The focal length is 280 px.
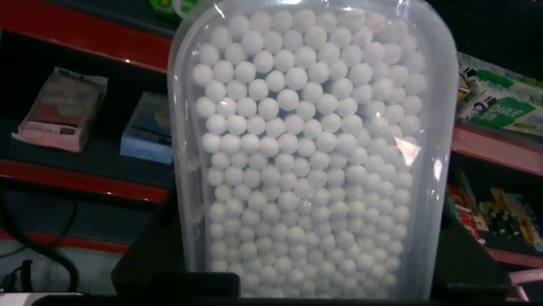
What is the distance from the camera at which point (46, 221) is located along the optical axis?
0.859 metres

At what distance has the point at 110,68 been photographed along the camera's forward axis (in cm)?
72.7

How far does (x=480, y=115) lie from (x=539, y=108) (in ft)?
0.296

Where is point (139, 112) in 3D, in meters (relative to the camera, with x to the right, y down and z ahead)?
(-0.313, -0.097, 0.675)

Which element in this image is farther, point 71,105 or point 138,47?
point 71,105

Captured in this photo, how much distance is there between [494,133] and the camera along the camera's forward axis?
420 millimetres

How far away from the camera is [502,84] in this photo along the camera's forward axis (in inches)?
16.34

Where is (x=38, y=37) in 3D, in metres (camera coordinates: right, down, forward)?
(-0.250, -0.125, 0.303)

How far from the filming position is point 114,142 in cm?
65.8

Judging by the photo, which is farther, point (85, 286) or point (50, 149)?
point (85, 286)

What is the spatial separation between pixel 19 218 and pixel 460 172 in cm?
142.1

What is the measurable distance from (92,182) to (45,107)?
195mm

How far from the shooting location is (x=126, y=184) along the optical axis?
0.634 metres

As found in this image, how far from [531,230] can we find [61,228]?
1.508 metres

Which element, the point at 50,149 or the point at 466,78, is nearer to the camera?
the point at 466,78

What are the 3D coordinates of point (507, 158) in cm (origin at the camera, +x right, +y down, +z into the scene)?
(38.0, 0.9, 43.9)

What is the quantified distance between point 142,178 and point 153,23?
418mm

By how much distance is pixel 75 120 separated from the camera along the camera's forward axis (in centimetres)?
62.2

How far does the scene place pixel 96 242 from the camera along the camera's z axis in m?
0.882

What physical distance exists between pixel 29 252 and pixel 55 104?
1.881 feet

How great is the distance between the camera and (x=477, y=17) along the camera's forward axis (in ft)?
1.926

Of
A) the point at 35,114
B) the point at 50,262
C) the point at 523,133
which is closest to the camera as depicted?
the point at 523,133

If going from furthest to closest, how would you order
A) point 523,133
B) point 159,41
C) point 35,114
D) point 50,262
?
point 50,262
point 35,114
point 523,133
point 159,41
